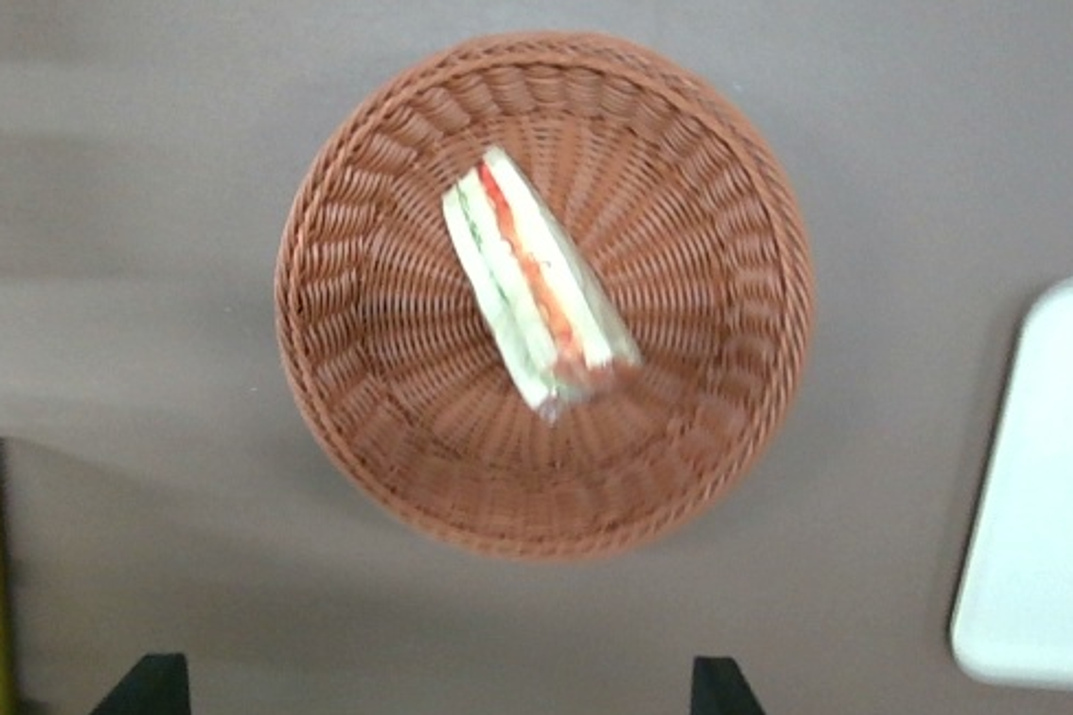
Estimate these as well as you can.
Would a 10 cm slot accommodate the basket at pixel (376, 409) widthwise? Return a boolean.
false
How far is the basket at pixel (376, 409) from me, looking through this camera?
I'd say 0.518 m.
